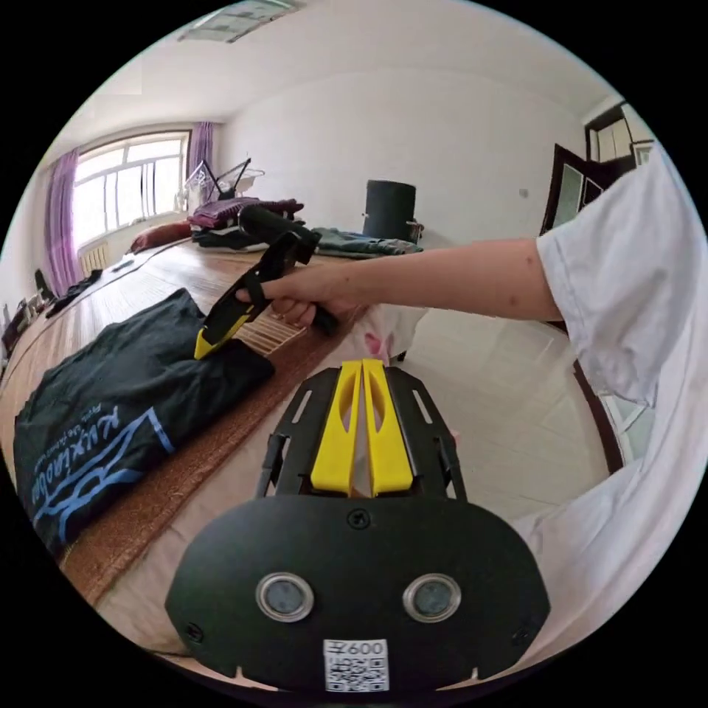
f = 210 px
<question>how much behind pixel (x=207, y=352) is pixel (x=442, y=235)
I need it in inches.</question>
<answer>I'd say 85.3 inches.</answer>
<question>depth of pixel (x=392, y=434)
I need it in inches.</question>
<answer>Its depth is about 3.1 inches.</answer>
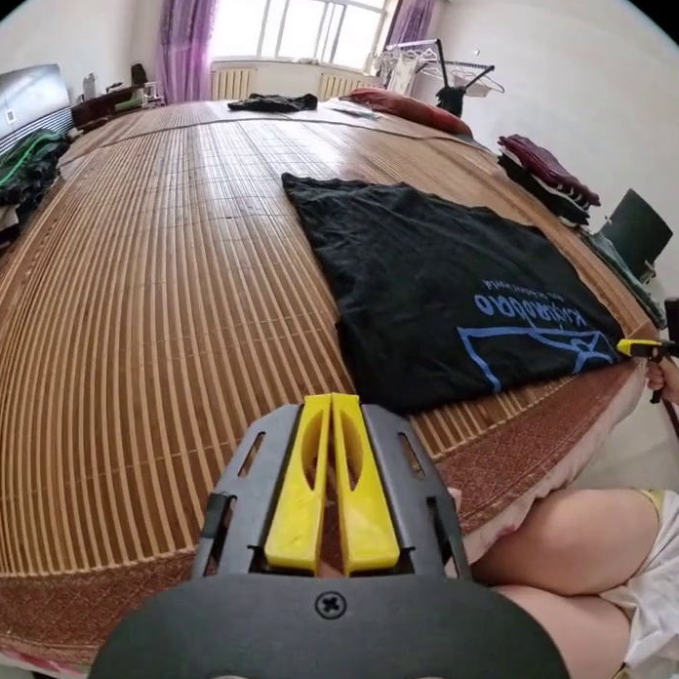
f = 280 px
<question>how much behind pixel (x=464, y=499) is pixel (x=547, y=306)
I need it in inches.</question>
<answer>I'd say 10.6 inches.</answer>
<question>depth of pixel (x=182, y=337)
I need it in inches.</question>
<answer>Its depth is about 10.7 inches.</answer>
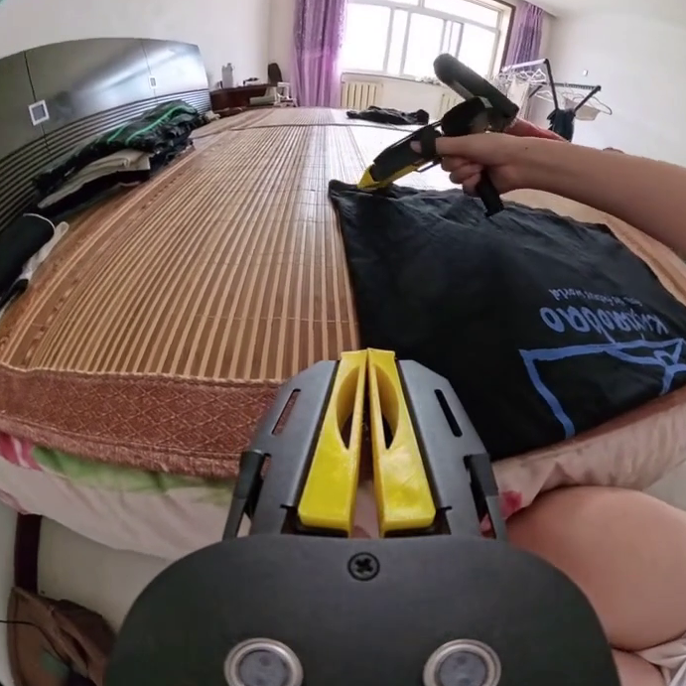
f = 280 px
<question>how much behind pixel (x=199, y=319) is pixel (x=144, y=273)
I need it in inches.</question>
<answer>I'd say 2.0 inches.</answer>
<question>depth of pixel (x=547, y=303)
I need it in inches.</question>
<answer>Its depth is about 12.1 inches.</answer>
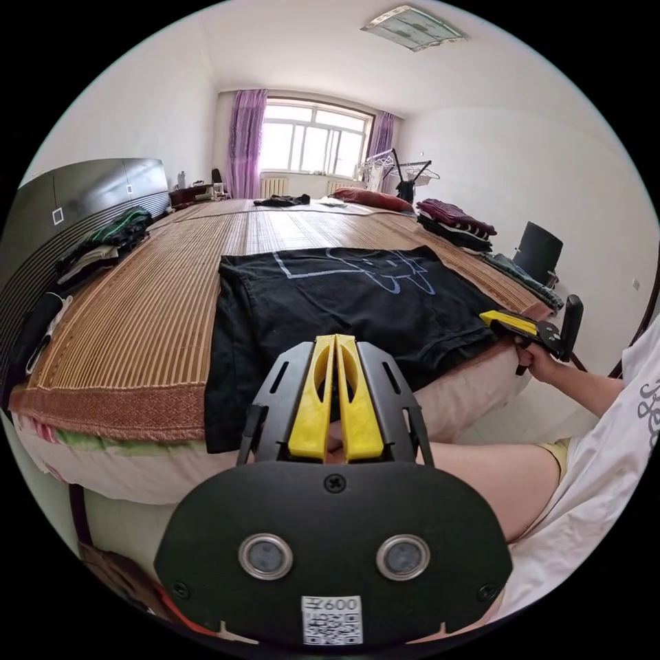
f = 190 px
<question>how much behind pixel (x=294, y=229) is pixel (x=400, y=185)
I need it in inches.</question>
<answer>I'd say 80.4 inches.</answer>
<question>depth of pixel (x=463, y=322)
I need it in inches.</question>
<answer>Its depth is about 17.0 inches.</answer>
